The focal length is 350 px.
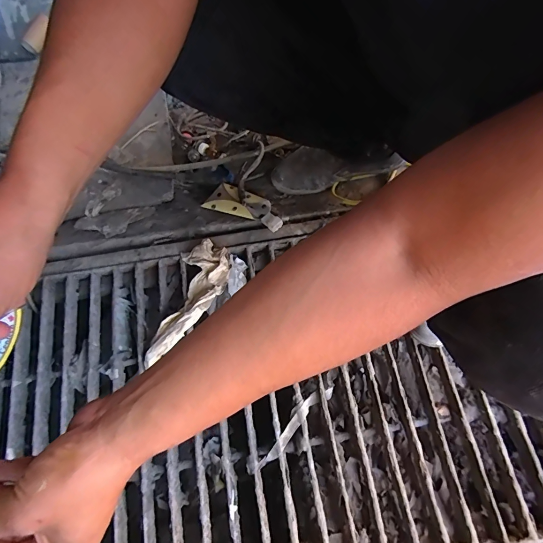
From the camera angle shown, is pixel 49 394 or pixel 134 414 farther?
pixel 49 394

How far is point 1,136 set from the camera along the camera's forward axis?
0.820 meters

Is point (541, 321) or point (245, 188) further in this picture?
point (245, 188)

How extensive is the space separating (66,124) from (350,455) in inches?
22.51

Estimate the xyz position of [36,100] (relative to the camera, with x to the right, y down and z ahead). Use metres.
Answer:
(-0.172, -0.125, 0.255)

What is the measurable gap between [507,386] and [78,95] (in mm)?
361

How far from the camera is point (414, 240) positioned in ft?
0.708

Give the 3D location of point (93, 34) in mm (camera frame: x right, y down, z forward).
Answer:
(-133, -177, 261)

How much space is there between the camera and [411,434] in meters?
0.545

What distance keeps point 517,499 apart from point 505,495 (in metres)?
0.038

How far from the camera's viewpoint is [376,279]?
0.739ft

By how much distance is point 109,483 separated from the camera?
246 mm

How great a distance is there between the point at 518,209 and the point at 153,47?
0.294 m

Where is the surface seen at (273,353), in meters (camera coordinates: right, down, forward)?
(0.001, 0.056, 0.238)

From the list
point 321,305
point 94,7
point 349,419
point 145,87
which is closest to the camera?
point 321,305

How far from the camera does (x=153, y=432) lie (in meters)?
0.248

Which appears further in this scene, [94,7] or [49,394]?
[49,394]

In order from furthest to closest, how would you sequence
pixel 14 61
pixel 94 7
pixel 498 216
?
pixel 14 61
pixel 94 7
pixel 498 216

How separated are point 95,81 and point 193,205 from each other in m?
0.483

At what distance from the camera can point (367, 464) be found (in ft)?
1.745

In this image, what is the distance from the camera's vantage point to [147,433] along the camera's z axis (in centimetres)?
24.8

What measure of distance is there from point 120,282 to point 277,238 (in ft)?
1.002

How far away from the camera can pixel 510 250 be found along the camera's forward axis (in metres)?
0.179
